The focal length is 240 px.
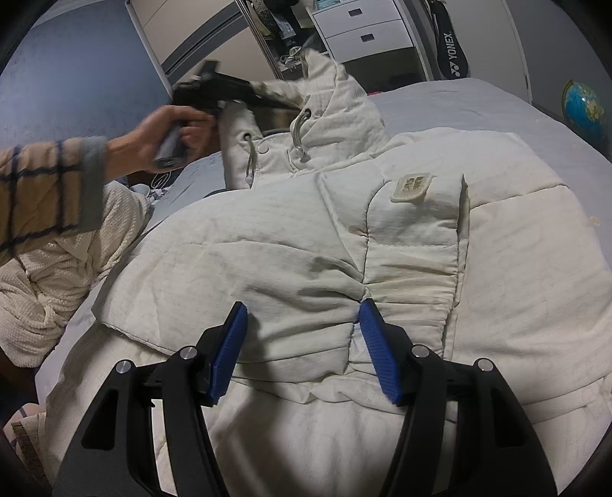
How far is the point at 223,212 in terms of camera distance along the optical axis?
16.5cm

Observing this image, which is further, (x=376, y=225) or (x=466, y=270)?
(x=376, y=225)

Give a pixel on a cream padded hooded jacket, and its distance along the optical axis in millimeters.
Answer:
[306, 244], 131 millimeters

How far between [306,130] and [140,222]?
75.6cm

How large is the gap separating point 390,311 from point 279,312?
0.186ft

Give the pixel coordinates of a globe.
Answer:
[583, 104]

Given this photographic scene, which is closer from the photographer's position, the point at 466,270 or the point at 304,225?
the point at 466,270

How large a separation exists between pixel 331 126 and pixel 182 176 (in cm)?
112.9

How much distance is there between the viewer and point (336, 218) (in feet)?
0.467

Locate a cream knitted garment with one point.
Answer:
(50,275)

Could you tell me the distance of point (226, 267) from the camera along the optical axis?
13.3 centimetres

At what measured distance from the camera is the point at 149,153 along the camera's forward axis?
233 millimetres

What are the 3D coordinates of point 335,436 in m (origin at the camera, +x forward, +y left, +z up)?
(0.069, -0.011, -0.072)

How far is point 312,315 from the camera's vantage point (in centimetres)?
11.5

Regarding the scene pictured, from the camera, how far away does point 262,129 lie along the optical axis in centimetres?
31.8

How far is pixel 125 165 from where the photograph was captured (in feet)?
0.732

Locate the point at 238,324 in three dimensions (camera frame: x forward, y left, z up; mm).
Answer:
(98, 30, -33)

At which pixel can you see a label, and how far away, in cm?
(411, 187), 12.0 cm

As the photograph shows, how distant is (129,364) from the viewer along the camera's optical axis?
59mm

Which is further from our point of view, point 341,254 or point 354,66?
point 354,66

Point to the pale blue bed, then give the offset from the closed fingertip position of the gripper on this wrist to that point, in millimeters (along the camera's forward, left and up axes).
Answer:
[477, 103], offset (204, -378, 359)

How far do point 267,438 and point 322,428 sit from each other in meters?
0.025
